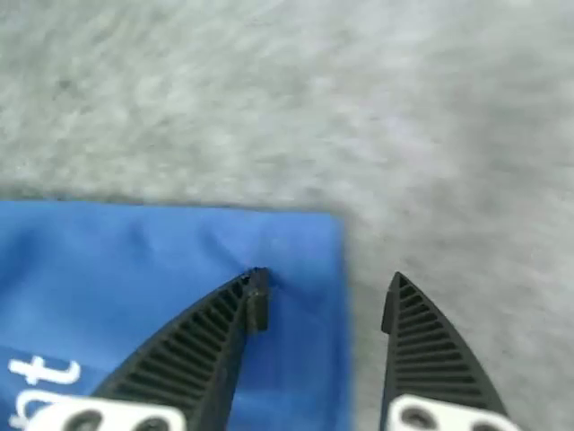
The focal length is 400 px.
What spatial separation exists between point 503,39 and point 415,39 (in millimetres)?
31

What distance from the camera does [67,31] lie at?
0.384 feet

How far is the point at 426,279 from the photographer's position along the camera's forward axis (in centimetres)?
13.6

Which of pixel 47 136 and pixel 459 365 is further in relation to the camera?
pixel 47 136

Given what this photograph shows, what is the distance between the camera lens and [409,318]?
0.10m

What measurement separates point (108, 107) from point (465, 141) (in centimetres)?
11.3

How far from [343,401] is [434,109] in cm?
10.1

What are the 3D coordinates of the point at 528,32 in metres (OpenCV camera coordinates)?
(0.078, -0.061, 0.136)

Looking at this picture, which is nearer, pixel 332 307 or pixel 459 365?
pixel 459 365

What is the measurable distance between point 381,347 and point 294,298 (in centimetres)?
3.5

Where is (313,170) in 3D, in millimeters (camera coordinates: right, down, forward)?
(5, -15, 129)

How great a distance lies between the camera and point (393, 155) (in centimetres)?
13.2

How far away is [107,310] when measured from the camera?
0.398ft

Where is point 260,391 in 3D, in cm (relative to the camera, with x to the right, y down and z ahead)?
(-1.1, 5.5, 12.7)

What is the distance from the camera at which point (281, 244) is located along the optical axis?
125 mm

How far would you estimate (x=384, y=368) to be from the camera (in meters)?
0.14

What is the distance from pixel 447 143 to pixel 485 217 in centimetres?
2.9

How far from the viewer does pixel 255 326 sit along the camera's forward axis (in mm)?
116

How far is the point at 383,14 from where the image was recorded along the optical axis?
0.424 feet

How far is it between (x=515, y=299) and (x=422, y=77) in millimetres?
82

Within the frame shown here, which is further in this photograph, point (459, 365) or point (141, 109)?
point (141, 109)
